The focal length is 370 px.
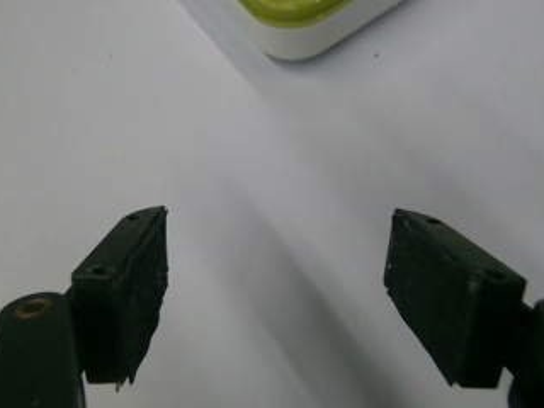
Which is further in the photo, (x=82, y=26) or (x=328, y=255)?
(x=82, y=26)

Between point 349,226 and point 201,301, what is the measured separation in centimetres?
6.5

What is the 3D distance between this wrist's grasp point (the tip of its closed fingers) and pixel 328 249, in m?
0.041

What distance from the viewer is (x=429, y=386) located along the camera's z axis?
0.126 metres

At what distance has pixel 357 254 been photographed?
0.143 meters

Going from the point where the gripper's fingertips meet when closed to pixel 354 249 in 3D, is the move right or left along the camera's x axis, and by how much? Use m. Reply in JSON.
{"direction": "right", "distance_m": 0.032}

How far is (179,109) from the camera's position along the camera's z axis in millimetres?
177

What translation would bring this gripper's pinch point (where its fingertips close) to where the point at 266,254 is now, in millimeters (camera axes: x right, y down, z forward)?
(-2, 14, 35)

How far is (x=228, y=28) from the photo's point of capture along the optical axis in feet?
0.624

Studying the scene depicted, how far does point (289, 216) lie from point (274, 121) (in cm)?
4.6

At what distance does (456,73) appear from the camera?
16.4 centimetres

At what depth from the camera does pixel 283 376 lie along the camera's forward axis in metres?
0.132

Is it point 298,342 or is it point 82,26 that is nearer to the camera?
point 298,342

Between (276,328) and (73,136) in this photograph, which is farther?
(73,136)

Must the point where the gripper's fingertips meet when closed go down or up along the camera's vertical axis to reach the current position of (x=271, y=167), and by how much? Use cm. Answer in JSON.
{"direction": "up", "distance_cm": 2.2}

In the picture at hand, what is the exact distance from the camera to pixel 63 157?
17.6 centimetres

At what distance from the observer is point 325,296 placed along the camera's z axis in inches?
5.50

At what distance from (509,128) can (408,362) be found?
99mm

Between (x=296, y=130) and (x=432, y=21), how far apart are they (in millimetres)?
83

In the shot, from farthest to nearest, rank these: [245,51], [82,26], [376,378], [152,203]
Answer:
[82,26]
[245,51]
[152,203]
[376,378]

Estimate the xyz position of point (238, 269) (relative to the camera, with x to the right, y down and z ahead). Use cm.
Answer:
(-1.3, 2.6, 14.7)

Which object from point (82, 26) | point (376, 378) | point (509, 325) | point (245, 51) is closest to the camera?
point (509, 325)

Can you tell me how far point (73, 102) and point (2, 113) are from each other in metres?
0.045

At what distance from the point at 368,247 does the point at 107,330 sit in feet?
0.342

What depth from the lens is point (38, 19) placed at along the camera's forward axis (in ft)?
0.701

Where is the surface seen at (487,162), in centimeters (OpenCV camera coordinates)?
(8.2, -1.6, 14.9)

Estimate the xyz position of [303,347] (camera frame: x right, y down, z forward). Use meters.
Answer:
(0.011, 0.052, 0.135)
